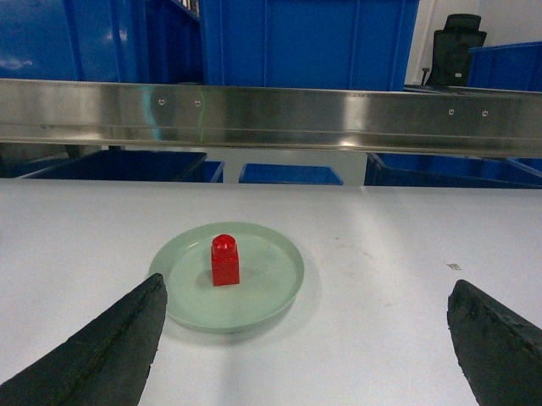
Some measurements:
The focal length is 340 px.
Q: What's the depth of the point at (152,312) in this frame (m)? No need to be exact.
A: Around 0.09 metres.
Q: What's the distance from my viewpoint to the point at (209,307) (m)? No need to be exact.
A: Maybe 0.37 metres.
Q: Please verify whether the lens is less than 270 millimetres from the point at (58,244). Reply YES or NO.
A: NO
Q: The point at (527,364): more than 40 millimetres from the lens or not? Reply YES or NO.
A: YES
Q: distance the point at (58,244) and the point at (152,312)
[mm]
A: About 453 millimetres.
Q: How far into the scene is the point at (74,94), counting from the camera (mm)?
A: Maybe 516 millimetres.
